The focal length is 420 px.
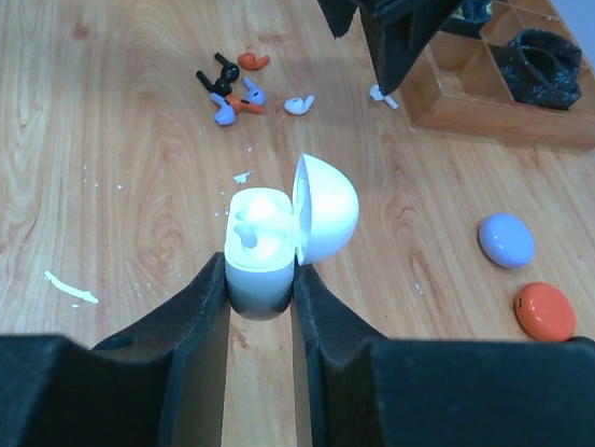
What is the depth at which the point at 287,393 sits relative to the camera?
0.256 m

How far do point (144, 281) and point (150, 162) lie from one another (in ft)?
0.287

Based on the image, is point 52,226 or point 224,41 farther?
point 224,41

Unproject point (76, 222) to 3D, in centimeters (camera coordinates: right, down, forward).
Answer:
(-13.6, -0.1, 25.3)

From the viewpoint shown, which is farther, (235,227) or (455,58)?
(455,58)

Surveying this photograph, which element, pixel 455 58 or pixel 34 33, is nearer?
pixel 34 33

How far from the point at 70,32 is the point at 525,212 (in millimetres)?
437

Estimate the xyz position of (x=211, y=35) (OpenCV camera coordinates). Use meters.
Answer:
(-0.078, -0.170, 0.368)

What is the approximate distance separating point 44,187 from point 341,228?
221 mm

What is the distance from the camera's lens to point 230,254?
11.6 centimetres

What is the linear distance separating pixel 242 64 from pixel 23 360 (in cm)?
36.1

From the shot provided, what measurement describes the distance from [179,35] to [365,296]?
26.9cm

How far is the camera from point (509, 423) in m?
0.031

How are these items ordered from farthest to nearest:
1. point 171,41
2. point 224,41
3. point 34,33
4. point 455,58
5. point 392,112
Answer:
point 455,58 > point 392,112 > point 224,41 > point 171,41 > point 34,33

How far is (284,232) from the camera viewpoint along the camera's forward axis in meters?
0.121

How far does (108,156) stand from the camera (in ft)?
0.917

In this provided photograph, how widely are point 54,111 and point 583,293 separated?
470 mm

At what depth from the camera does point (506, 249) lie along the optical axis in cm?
35.5

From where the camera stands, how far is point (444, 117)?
40.5 cm

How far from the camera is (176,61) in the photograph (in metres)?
0.339

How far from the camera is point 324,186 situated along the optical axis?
0.387 ft

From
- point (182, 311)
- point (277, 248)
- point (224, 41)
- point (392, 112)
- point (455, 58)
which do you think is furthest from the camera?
point (455, 58)

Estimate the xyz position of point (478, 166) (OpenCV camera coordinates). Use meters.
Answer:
(0.181, -0.057, 0.423)
